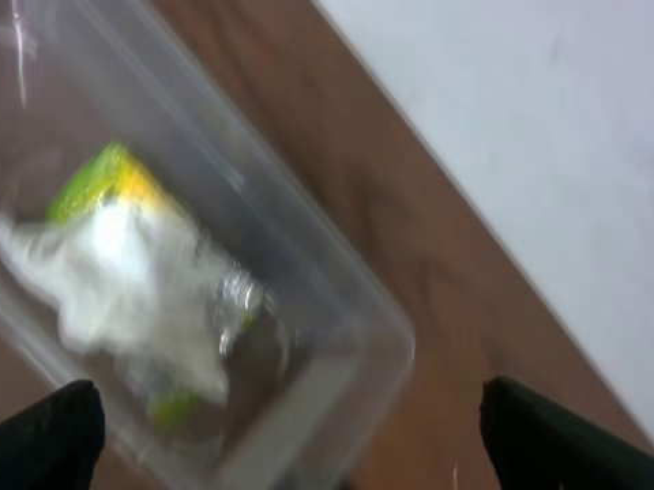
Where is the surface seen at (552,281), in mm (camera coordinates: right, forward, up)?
(220, 453, -36)

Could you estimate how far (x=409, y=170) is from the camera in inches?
16.41

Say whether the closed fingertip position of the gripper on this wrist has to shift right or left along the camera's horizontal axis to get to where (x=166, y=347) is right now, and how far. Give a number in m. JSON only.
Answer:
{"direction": "left", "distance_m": 0.080}

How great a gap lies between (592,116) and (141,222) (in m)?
0.327

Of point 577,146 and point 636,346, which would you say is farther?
point 636,346

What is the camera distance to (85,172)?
253 millimetres

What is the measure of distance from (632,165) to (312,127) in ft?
0.800

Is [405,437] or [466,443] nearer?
[405,437]

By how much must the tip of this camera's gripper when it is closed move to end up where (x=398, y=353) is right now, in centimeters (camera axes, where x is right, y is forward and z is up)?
(4.6, 14.0, -2.3)

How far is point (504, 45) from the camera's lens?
347 mm

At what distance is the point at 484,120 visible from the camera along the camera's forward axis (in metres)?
0.392

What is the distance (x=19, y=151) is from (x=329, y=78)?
0.253m

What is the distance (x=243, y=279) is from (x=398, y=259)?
0.158m

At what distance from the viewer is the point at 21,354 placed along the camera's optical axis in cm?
22.0

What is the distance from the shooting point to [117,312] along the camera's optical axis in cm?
22.7

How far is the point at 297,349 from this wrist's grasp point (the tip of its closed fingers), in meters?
0.216

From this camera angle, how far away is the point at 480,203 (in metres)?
0.445

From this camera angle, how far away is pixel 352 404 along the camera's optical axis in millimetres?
229

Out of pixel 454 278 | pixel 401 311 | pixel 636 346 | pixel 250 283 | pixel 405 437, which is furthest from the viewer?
pixel 636 346

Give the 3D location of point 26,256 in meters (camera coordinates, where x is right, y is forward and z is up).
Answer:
(-0.157, 0.217, -0.006)

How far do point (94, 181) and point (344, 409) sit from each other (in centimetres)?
18.6

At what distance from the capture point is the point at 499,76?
36.3 cm

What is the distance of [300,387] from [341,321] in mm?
62

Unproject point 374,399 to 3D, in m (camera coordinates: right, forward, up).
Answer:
(0.023, 0.221, -0.077)

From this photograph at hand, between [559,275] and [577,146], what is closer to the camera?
[577,146]

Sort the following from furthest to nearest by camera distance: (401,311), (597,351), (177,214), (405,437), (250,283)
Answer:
(597,351), (401,311), (405,437), (250,283), (177,214)

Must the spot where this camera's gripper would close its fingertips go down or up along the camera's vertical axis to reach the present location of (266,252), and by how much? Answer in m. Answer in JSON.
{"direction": "up", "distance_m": 0.029}
